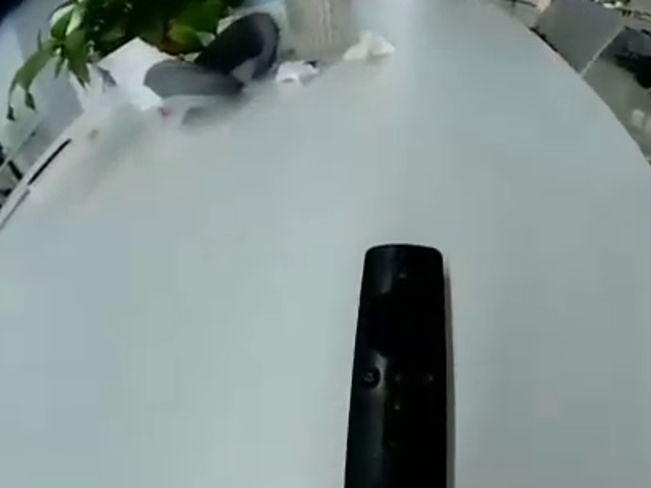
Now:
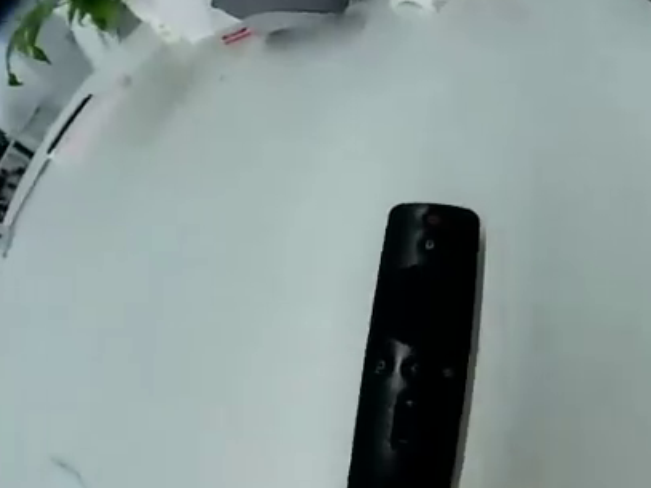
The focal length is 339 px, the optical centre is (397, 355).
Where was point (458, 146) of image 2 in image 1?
[252, 194]
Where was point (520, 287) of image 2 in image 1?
[255, 288]
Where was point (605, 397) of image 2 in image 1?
[311, 373]
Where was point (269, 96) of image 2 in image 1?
[162, 165]
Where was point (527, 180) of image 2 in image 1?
[291, 210]
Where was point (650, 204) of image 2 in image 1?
[412, 210]
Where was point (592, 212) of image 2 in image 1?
[340, 225]
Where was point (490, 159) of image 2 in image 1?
[270, 199]
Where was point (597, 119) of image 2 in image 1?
[387, 152]
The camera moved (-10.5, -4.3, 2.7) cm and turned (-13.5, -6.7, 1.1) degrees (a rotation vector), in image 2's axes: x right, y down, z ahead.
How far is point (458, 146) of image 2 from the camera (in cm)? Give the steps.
Match in image 1: (252, 194)
Lens distortion: too large to triangulate
Depth ≈ 13.9 cm
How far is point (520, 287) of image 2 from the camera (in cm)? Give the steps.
Match in image 1: (255, 288)
Lens distortion: too large to triangulate
Depth ≈ 12.8 cm
